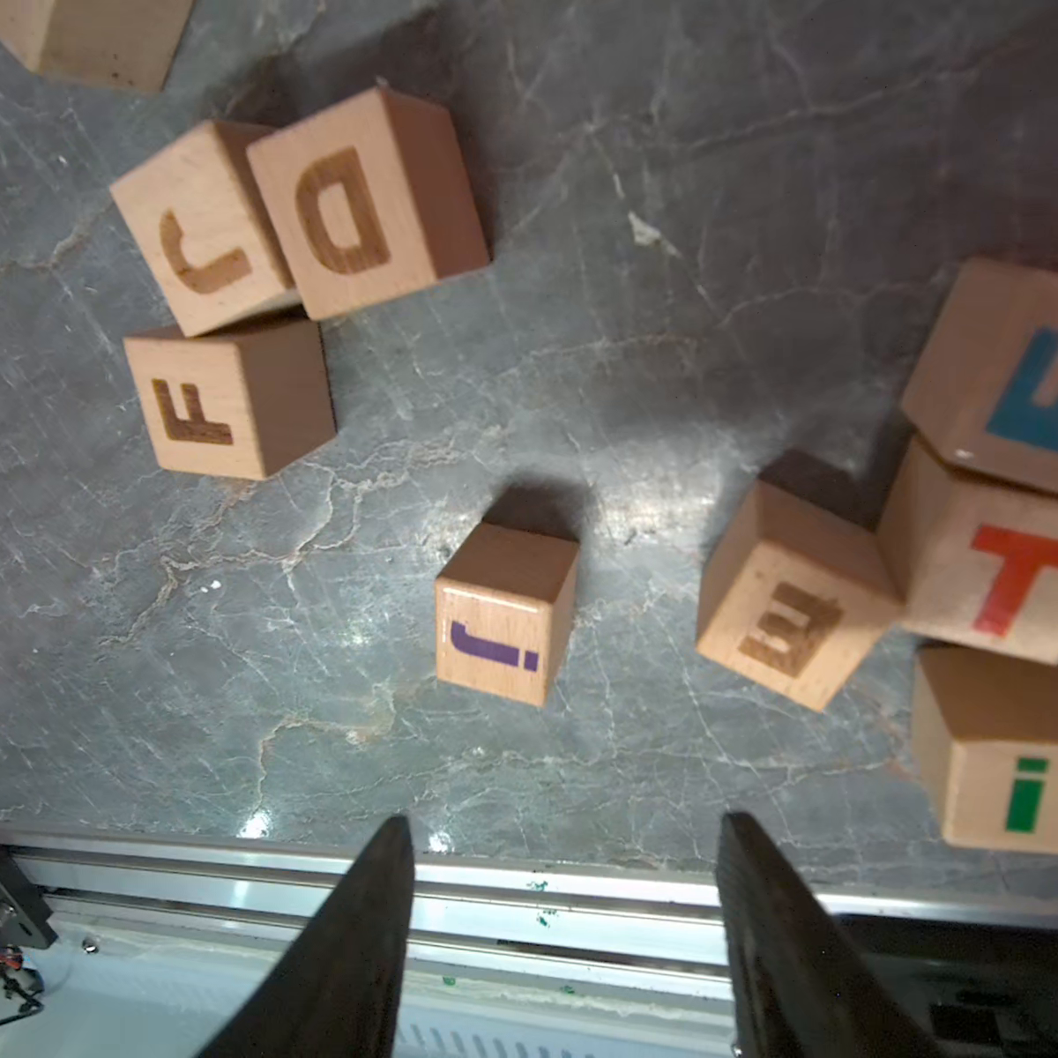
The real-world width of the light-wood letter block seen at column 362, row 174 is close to 4 centimetres.
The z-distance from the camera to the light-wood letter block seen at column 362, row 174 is 11 centimetres.
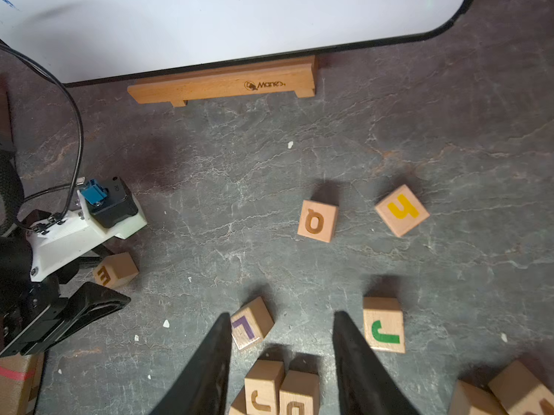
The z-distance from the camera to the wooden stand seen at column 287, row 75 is 21 centimetres.
